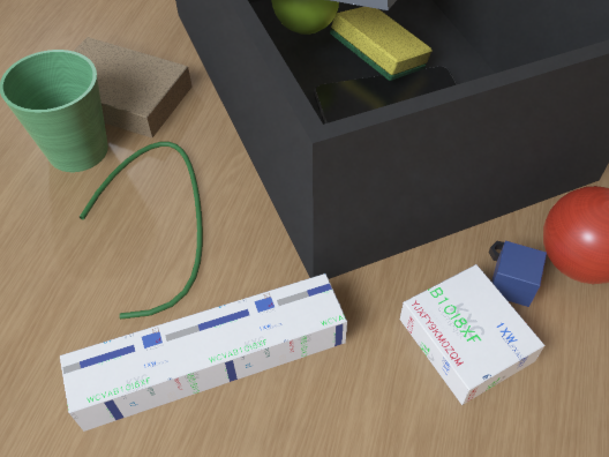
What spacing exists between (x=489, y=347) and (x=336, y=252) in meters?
0.14

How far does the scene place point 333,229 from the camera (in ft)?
1.67

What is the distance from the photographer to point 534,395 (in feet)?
1.63

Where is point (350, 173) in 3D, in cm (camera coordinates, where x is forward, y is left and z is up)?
(46.4, -3.2, 3.8)

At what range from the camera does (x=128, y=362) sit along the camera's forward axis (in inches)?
18.91

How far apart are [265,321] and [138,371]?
0.317ft

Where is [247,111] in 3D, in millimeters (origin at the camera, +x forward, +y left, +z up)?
(587, 50, 102)

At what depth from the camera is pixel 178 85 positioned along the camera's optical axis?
0.68m

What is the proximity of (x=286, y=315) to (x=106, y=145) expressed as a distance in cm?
27.2

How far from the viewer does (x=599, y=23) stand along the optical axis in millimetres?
547

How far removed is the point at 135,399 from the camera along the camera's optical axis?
478 mm

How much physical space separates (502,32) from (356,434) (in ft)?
1.44

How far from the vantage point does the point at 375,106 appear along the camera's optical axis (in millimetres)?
674

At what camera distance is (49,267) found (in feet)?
1.89

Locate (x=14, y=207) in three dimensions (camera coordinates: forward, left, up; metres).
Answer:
(0.615, 0.261, 0.019)

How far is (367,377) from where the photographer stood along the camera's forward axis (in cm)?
50.9

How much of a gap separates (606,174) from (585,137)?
97 mm
